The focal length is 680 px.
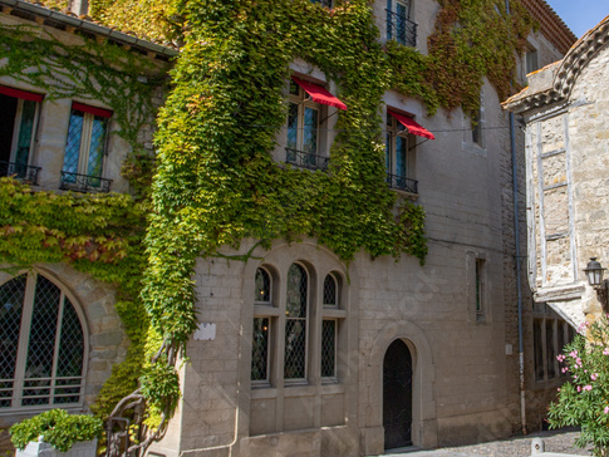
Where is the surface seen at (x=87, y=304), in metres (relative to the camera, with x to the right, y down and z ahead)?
(-3.18, 1.11, 11.20)

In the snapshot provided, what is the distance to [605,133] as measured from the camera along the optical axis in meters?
10.5

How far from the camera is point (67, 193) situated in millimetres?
11141

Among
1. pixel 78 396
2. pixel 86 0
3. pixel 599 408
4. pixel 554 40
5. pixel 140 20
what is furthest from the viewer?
pixel 554 40

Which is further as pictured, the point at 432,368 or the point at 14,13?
the point at 432,368

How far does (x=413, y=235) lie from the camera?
44.3 ft

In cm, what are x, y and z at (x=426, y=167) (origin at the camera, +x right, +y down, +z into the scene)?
(261, -130, 1425)

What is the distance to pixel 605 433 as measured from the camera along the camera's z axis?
30.0 ft

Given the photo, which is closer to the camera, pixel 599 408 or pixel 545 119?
pixel 599 408

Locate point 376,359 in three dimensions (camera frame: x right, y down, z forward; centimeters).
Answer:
(135, 240, 1267)

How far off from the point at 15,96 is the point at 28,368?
4.14 meters

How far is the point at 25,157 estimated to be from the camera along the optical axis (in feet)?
37.7

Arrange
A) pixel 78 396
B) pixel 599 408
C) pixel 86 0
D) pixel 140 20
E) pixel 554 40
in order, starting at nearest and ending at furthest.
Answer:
pixel 599 408 < pixel 78 396 < pixel 140 20 < pixel 86 0 < pixel 554 40

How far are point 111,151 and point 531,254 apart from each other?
23.9ft

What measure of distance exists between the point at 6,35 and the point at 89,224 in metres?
3.17

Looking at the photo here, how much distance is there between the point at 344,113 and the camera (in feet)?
42.4

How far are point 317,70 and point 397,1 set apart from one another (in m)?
3.29

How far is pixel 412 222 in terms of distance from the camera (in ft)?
44.4

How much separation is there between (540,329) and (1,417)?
11.9 m

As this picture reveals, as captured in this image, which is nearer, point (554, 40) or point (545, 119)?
point (545, 119)

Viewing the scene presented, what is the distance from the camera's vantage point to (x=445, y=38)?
15.1 metres

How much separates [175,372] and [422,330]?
4.90 metres

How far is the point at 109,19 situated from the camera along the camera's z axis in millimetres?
14428
